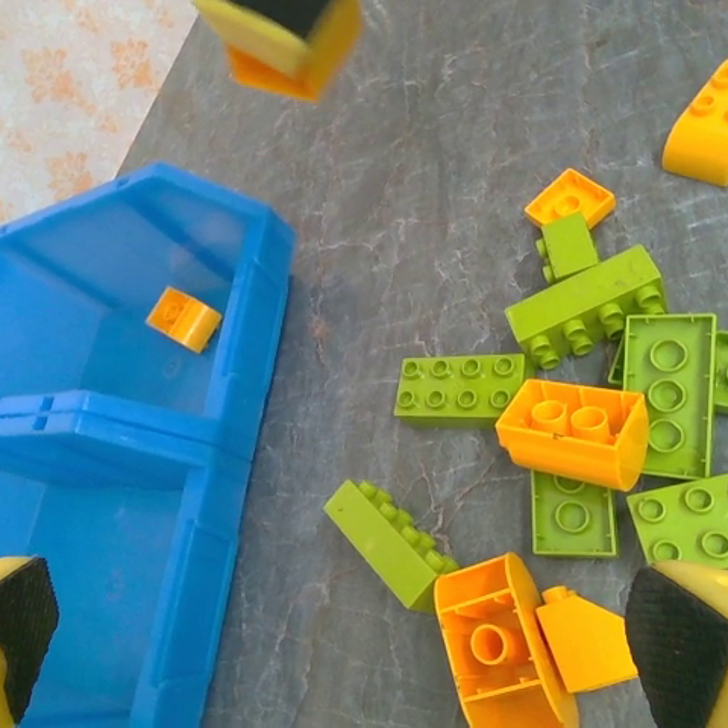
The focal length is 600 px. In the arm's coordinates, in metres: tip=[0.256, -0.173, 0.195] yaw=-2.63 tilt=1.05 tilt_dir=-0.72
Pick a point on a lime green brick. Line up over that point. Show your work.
Lime green brick: pixel (575, 522)
Where the gripper would land: (566, 643)
Offset right in the image ≈ 0.008 m
Offset up in the image ≈ 0.046 m
Image right, in the arm's axes = (cos(yaw), sin(yaw)) = (cos(-2.63), sin(-2.63)) = (-0.872, -0.490)
Image up, in the arm's axes = (-sin(yaw), cos(yaw)) = (0.490, -0.872)
Move = offset right × image right + offset up × image up = 0.008 × (-0.872, -0.490) + 0.046 × (0.490, -0.872) = (0.016, -0.044) m
Goal = tip + move = (0.256, -0.173) + (0.016, -0.044) = (0.272, -0.217) m
Length of the move = √(0.016² + (-0.044)²) = 0.047 m
Already lined up (within 0.02 m)? 0.047 ≥ 0.02, so no
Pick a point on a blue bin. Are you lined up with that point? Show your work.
Blue bin: pixel (62, 436)
Where the gripper would land: (566, 643)
Offset right in the image ≈ -0.207 m
Offset up in the image ≈ 0.095 m
Image right, in the arm's axes = (cos(yaw), sin(yaw)) = (cos(-2.63), sin(-2.63)) = (-0.872, -0.490)
Image up, in the arm's axes = (-sin(yaw), cos(yaw)) = (0.490, -0.872)
Move = offset right × image right + offset up × image up = -0.207 × (-0.872, -0.490) + 0.095 × (0.490, -0.872) = (0.227, 0.019) m
Goal = tip + move = (0.256, -0.173) + (0.227, 0.019) = (0.483, -0.154) m
Length of the move = √(0.227² + 0.019²) = 0.228 m
Lined up (within 0.02 m)? 0.228 ≥ 0.02, so no
